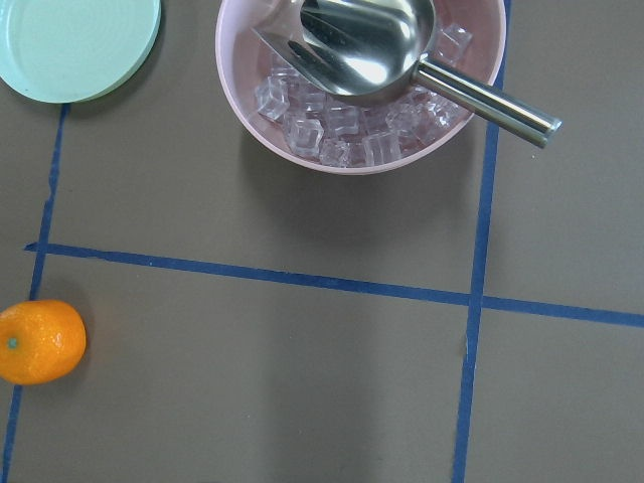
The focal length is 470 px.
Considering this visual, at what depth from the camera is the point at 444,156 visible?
1.312 ft

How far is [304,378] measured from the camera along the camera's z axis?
0.40 meters

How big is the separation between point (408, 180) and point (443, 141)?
0.09 metres

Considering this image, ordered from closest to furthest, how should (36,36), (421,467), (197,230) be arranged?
(421,467) → (197,230) → (36,36)

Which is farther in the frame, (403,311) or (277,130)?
(403,311)

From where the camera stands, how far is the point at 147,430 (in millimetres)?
415

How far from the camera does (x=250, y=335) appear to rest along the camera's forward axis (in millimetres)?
410

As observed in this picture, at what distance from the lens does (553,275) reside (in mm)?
379

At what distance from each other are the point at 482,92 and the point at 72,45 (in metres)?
0.40

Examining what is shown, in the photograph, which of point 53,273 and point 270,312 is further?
point 53,273

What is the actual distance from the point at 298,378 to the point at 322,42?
10.63 inches

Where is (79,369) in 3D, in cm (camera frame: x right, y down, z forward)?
(-22.5, 12.0, 42.9)

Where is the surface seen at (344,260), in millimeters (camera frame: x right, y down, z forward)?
(19, 18, 404)

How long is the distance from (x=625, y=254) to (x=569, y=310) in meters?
0.06

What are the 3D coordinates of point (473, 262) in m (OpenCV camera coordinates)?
(0.125, 0.019, 0.389)

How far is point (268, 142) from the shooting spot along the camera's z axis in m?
0.33

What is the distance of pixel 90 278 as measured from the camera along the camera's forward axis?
0.44 m

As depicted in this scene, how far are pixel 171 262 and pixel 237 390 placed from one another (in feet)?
0.43

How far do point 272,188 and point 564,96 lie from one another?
0.856 feet

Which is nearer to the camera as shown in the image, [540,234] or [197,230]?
[540,234]

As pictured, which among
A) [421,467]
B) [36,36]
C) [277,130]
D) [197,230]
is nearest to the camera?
[277,130]

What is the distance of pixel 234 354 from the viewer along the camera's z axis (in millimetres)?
410

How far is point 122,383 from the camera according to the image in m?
0.42
